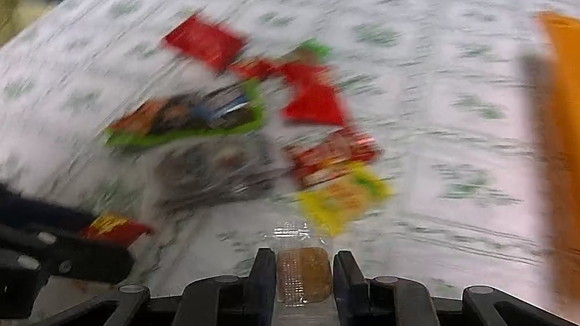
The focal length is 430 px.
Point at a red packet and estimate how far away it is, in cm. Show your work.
Pixel: (210, 43)
Edge pixels: (194, 57), (214, 23)
Size in pixels = sqrt((214 - 194)^2 + (57 - 23)^2) = 39 px
Actual size: about 3.4 cm
Depth = focal length * actual size / size in pixels = 430 * 3.4 / 39 = 37.5 cm
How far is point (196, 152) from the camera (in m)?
0.255
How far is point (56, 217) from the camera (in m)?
0.173
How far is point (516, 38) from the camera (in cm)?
39.0
